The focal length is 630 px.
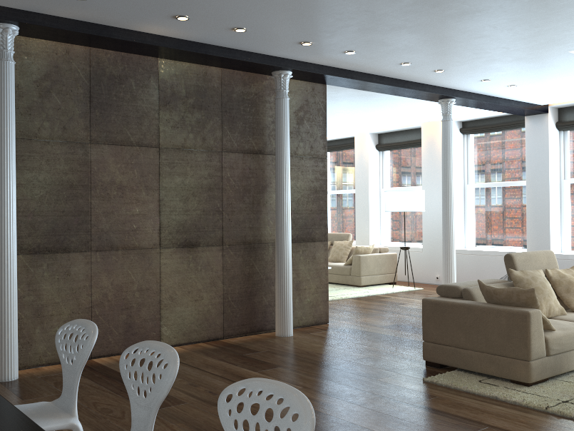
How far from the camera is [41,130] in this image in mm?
5506

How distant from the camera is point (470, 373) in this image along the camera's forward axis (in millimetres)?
5254

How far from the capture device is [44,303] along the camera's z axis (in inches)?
217

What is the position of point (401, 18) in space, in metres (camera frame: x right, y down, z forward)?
(0.98, -1.69, 5.46)

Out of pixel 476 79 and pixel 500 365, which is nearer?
pixel 500 365

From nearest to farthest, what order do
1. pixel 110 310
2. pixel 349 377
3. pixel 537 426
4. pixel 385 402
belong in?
pixel 537 426
pixel 385 402
pixel 349 377
pixel 110 310

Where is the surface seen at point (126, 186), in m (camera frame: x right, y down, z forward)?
(-1.55, -0.28, 6.03)

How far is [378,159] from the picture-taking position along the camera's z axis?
13334 millimetres

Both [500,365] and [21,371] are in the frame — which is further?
[21,371]

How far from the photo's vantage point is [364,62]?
23.0 ft

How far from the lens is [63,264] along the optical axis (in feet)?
18.5

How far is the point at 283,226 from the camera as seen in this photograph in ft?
22.6

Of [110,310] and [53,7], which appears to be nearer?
[53,7]

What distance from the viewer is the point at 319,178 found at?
7637mm

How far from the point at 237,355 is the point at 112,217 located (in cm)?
176

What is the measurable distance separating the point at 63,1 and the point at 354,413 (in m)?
3.74

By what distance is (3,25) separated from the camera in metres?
5.00

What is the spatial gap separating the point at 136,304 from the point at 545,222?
22.9 feet

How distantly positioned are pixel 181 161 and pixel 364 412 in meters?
3.25

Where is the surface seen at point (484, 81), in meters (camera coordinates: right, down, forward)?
(2.50, -1.70, 8.14)

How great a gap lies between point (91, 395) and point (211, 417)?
1.06 m

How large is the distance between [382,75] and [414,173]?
206 inches

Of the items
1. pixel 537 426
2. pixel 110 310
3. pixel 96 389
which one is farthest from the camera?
pixel 110 310
